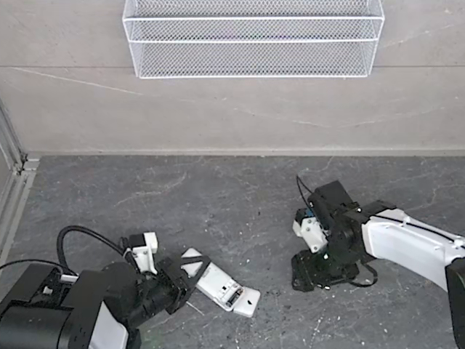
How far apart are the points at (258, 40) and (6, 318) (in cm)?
59.1
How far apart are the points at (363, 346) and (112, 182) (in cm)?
63.4
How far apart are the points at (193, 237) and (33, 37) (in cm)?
50.0
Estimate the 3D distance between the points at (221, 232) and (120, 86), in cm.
37.7
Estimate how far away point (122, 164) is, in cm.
121.3
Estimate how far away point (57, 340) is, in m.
0.54
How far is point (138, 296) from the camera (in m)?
0.84
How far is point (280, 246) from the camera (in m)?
1.07
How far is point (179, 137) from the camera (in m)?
1.24
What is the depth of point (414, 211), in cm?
113.3
